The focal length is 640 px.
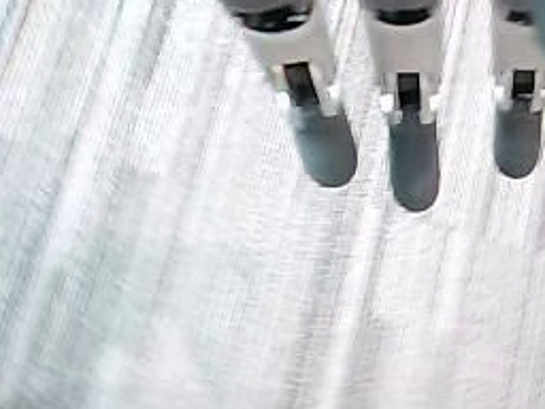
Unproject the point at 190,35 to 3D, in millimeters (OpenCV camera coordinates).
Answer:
(-68, -151, 648)

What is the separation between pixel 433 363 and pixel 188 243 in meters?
0.25

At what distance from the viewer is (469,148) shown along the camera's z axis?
65.8cm

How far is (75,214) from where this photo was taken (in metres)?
0.60

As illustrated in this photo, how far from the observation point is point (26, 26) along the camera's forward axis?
63.5 centimetres

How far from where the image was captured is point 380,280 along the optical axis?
0.61 meters

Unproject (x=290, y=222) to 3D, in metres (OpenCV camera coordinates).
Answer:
(0.018, 0.017, 0.616)

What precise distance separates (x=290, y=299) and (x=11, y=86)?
0.937 feet

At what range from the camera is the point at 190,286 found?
0.59m

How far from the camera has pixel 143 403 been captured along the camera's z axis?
0.57 metres

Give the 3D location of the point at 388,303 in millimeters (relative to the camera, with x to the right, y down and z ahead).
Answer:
(109, 95, 610)

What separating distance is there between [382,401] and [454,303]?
123mm

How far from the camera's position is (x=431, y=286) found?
2.033 ft

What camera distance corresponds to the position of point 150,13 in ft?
2.13

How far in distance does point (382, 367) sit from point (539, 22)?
56.2 centimetres

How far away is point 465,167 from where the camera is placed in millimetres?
653
